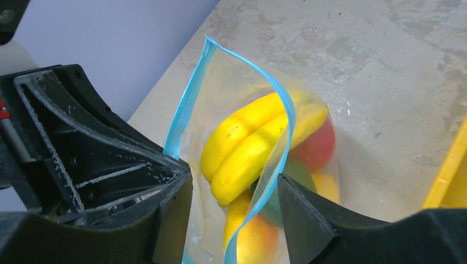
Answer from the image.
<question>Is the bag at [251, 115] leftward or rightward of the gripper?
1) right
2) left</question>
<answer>1)</answer>
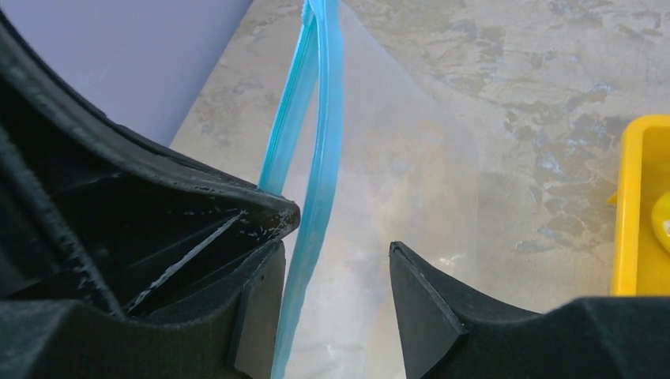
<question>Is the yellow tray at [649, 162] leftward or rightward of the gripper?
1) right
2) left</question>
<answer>1)</answer>
